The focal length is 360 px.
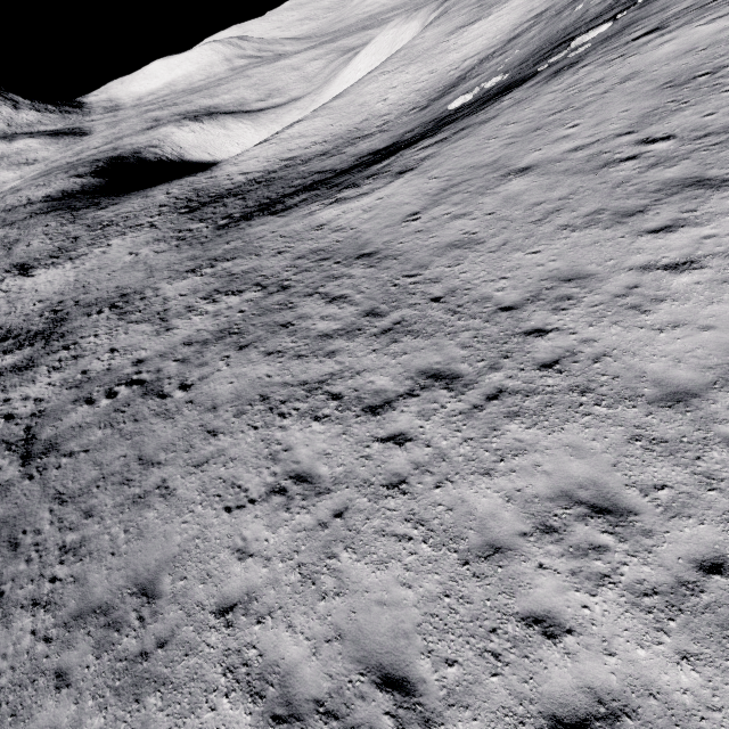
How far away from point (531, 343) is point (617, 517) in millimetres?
4041

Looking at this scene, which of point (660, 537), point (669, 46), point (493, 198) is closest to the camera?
point (660, 537)

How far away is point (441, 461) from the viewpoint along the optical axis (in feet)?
24.6

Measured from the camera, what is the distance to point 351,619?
20.2 feet

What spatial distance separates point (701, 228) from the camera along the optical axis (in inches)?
334

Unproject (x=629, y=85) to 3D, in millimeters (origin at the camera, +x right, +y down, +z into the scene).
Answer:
(10155, -10679, 13977)

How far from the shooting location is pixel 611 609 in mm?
5008

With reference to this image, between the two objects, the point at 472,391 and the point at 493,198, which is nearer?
the point at 472,391

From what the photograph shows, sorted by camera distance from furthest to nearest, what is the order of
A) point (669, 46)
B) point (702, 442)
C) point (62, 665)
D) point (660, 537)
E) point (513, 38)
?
1. point (513, 38)
2. point (669, 46)
3. point (62, 665)
4. point (702, 442)
5. point (660, 537)

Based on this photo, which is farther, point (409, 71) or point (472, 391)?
point (409, 71)

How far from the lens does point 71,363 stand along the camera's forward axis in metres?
18.5

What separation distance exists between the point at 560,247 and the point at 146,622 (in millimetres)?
13390

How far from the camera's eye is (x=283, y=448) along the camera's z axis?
942cm

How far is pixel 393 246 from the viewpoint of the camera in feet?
47.8

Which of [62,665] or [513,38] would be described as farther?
[513,38]

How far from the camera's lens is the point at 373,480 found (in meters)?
7.80

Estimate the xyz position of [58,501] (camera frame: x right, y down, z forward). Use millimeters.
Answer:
(-9367, 4204, 11164)

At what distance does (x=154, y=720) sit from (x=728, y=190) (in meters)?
16.3

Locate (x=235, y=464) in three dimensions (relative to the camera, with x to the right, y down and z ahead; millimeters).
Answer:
(-3433, 2647, 9680)

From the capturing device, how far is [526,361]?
8219 mm

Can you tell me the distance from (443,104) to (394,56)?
109 feet

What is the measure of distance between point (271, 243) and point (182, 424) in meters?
13.4

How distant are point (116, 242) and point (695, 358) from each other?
46.1 metres
